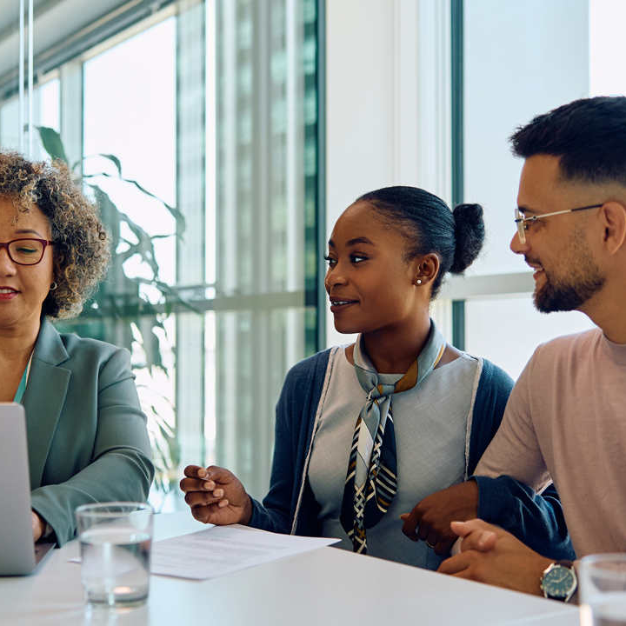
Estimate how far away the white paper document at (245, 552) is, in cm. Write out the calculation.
Edge pixels: (151, 571), (339, 539)
True size ≈ 27.1 cm
Apparent size = √((339 - 151)² + (571 - 539)²) = 191 px
Focal length ≈ 870 px
Distance = focal length × true size / apparent size = 870 × 27.1 / 191 = 123.4 cm
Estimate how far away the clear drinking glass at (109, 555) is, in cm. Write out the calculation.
Edge pixels: (112, 502), (112, 607)
True size ≈ 11.7 cm
Apparent size = 607 - 502 = 105 px
Distance = focal length × true size / apparent size = 870 × 11.7 / 105 = 96.9 cm
